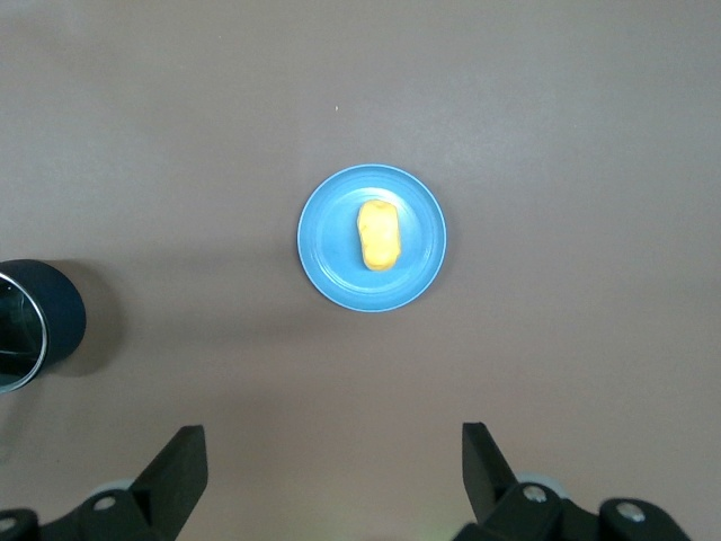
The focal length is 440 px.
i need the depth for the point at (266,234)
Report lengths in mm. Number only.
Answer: 603
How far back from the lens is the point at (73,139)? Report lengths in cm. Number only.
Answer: 58.5
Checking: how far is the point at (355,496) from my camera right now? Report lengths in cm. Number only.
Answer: 67.1
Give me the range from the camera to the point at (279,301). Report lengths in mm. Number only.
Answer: 619
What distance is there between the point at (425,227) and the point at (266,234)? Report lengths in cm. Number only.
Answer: 21.8
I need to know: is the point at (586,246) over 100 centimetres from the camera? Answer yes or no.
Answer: no
